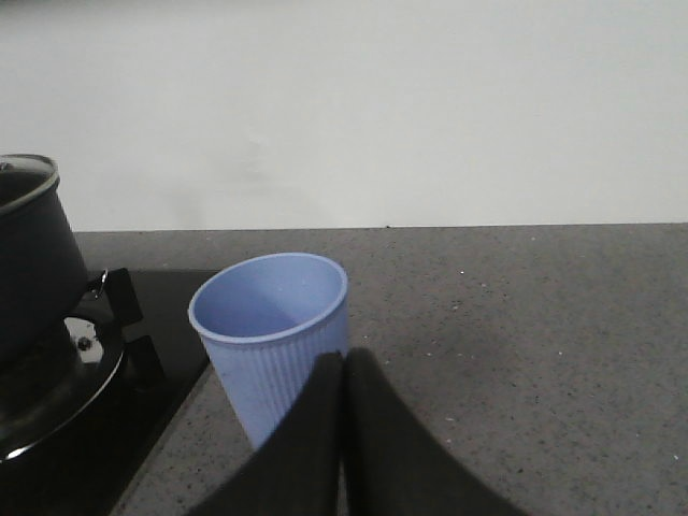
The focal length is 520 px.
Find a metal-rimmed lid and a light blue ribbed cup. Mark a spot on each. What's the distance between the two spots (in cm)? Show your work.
Metal-rimmed lid: at (27, 174), depth ≈ 37.9 cm
Light blue ribbed cup: at (271, 312), depth ≈ 31.7 cm
Difference across the image ≈ 20.4 cm
Depth difference = 37.9 − 31.7 = 6.2 cm
Straight-line distance = √(difference across the image² + depth difference²) = √(20.4² + 6.2²) = 21.3 cm
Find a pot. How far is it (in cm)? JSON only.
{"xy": [44, 278], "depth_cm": 33.7}
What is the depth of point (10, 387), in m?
0.348
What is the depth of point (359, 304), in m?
0.442
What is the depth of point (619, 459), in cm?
28.1
